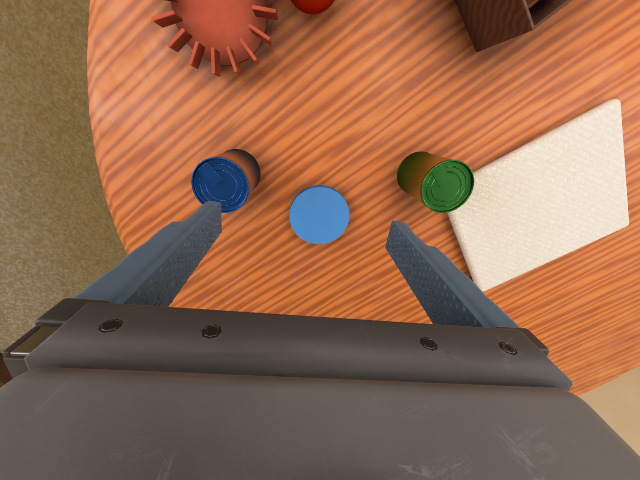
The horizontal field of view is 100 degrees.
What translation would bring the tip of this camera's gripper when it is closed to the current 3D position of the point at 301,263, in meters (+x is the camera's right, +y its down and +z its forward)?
(-0.021, 0.049, 0.232)

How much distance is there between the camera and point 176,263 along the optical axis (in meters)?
0.128

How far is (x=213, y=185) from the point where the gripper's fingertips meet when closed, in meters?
0.146

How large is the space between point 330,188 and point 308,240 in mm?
86

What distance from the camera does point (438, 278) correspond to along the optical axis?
13.7 cm

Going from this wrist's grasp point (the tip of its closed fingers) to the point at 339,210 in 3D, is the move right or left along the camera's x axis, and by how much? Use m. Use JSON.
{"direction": "right", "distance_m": 0.038}

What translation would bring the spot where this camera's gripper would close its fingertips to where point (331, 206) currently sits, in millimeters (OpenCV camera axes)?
(26, -38, 184)

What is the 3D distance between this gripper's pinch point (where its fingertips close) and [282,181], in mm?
196

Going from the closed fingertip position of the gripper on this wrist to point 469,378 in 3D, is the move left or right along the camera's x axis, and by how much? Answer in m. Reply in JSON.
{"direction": "right", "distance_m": 0.046}

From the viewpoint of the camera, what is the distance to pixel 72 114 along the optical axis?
1.010 meters

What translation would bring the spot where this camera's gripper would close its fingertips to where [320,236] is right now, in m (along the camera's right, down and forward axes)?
(0.010, 0.005, 0.202)

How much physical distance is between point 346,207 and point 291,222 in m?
0.084

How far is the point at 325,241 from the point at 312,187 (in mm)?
86

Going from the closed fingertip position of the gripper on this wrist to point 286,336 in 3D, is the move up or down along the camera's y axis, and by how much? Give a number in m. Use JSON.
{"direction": "down", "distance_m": 0.036}

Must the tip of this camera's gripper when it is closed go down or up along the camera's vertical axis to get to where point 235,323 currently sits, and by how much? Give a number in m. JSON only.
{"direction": "down", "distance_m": 0.033}

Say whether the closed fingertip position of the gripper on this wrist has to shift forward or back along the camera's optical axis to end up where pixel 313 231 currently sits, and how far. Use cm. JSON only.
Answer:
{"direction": "forward", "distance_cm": 19.8}

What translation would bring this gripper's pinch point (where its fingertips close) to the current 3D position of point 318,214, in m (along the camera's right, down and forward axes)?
(0.007, -0.027, 0.188)

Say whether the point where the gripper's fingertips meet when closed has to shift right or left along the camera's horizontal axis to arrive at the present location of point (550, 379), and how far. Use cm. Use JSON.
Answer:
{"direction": "right", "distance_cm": 6.9}

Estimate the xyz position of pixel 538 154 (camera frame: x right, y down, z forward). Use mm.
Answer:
(301, -118, 370)

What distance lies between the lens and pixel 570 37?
1.088 feet
